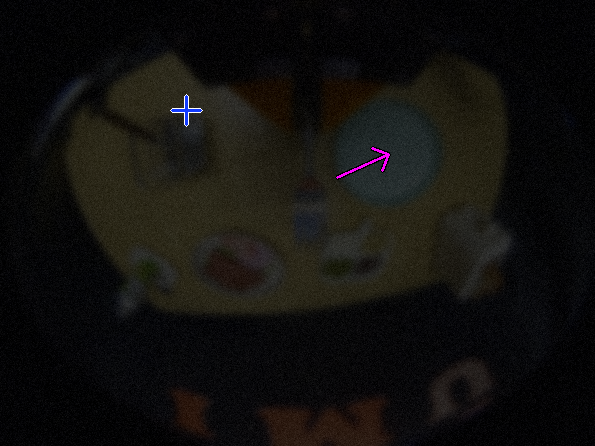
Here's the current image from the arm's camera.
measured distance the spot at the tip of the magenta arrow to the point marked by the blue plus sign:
34.3 centimeters
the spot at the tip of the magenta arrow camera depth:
29.8 centimeters
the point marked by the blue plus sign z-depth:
23.7 centimeters
